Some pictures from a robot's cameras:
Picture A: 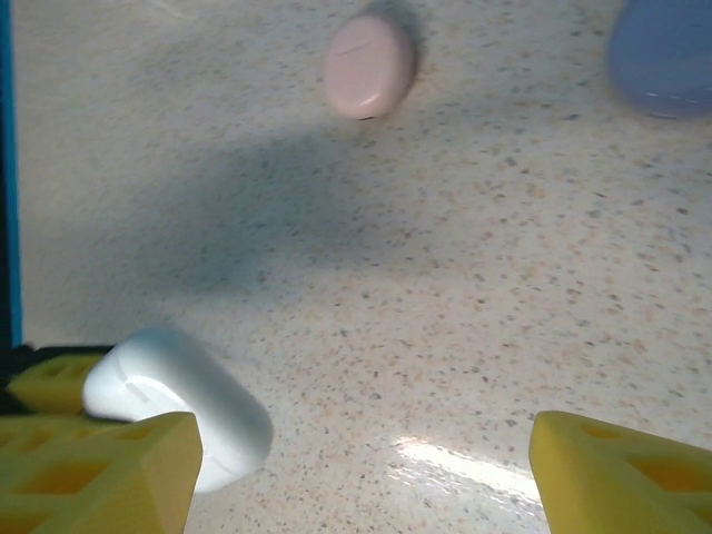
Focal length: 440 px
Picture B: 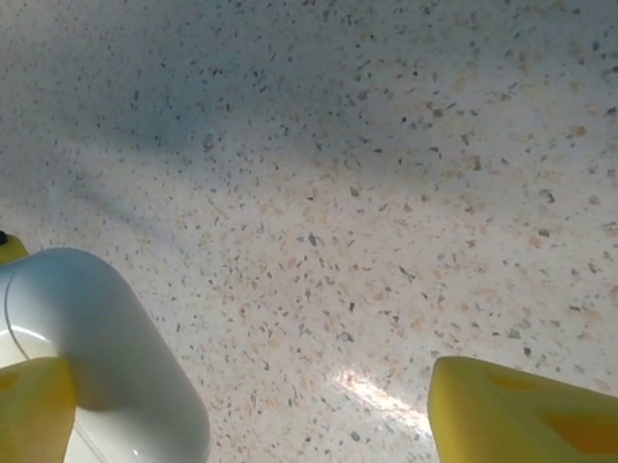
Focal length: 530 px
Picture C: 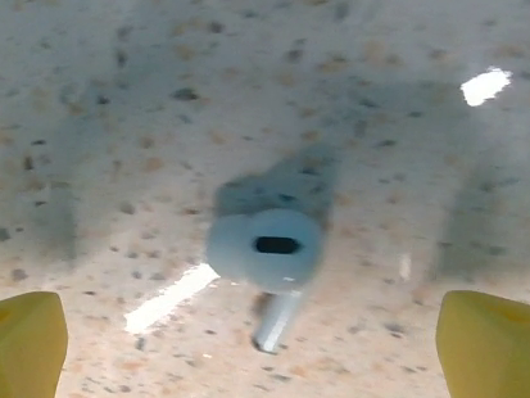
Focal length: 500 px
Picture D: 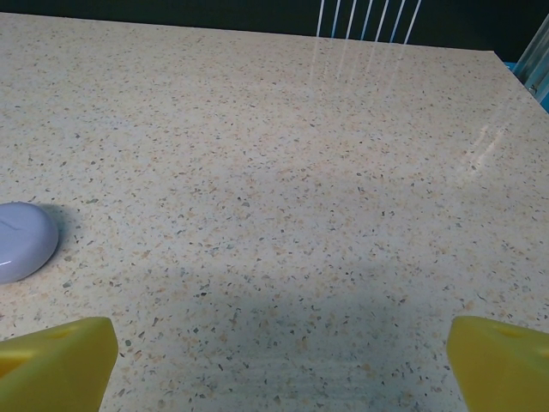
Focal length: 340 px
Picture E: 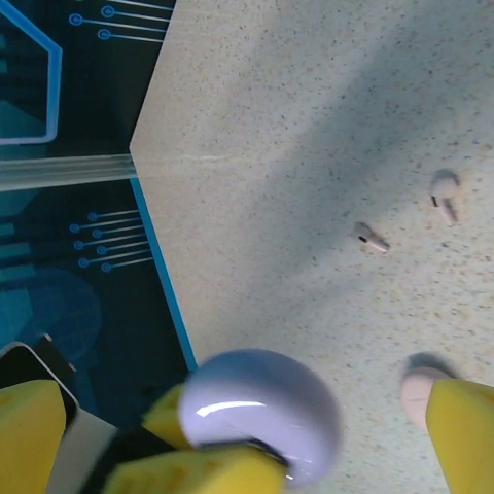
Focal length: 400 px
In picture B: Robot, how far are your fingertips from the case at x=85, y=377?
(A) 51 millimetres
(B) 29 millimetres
B
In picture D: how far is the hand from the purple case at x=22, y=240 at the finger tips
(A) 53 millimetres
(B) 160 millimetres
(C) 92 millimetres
B
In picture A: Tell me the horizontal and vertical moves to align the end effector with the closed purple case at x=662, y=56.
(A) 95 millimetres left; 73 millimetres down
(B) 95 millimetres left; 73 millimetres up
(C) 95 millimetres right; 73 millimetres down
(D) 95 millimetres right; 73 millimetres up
D
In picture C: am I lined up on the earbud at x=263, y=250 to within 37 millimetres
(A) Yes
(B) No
A
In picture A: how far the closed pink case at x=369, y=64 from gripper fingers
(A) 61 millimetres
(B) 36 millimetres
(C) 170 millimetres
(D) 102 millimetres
C
